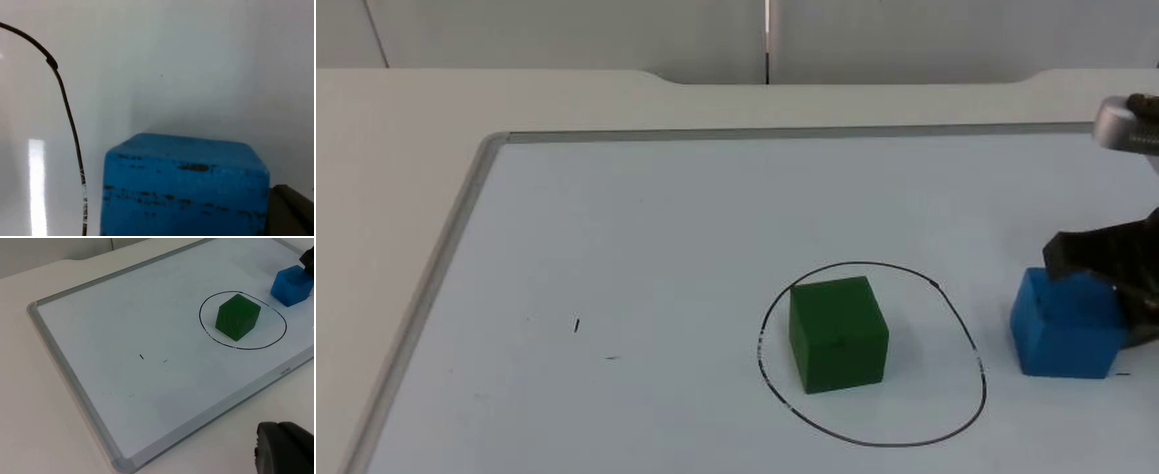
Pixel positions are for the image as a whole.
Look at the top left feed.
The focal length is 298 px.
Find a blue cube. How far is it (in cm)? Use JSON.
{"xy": [181, 192], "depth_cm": 9.4}
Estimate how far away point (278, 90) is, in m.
0.134
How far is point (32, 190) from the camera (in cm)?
16.1
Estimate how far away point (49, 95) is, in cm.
15.6
